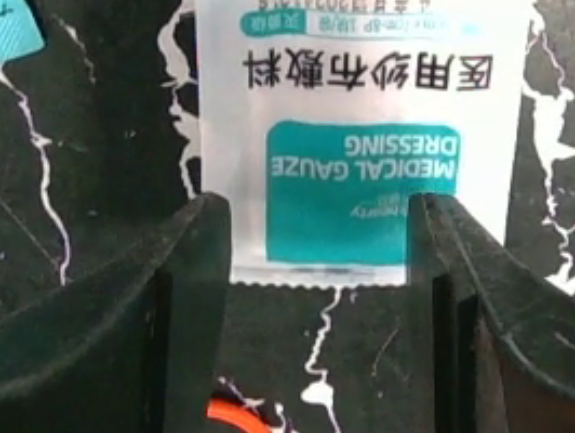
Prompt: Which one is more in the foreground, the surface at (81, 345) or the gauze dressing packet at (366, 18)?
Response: the surface at (81, 345)

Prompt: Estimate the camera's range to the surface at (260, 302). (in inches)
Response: 7.1 in

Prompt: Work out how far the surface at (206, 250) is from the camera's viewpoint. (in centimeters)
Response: 13.5 cm

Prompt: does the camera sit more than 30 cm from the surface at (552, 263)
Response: no

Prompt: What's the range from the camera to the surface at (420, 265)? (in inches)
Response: 5.2 in

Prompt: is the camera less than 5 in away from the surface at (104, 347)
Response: yes

